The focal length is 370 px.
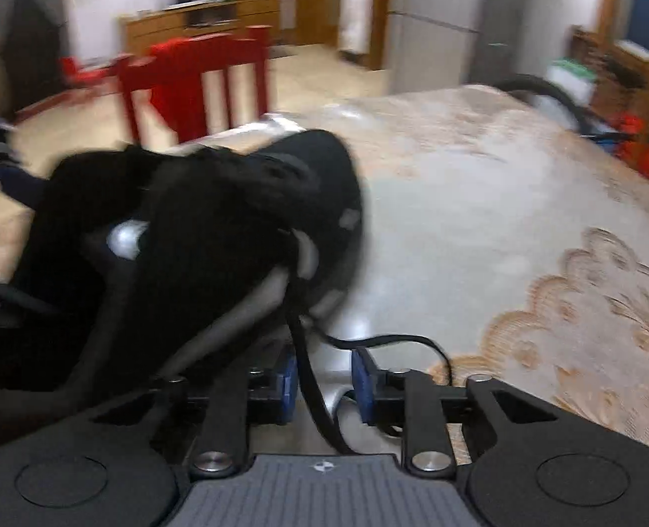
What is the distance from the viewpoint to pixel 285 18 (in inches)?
132.81

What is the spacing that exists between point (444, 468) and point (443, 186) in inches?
13.73

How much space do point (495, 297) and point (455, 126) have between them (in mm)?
316

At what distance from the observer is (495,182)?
14.93 inches

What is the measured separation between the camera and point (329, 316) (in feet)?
0.809

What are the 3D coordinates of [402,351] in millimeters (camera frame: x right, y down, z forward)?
(50, 56, 230)

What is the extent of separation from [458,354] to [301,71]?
128.76 inches

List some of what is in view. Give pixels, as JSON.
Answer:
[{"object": "loose black lace", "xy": [310, 376]}]

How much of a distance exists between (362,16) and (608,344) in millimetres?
3313

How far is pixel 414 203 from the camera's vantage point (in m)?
0.342

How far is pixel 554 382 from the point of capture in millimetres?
209

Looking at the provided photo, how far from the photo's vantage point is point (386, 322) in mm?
245

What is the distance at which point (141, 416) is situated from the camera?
0.072 metres

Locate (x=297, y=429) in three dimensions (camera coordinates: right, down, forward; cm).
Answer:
(-1.5, 9.1, 19.0)

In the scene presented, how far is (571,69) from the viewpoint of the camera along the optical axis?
1.216 metres

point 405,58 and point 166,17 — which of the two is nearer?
point 405,58

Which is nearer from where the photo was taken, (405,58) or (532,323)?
(532,323)

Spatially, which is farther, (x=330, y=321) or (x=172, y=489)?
(x=330, y=321)
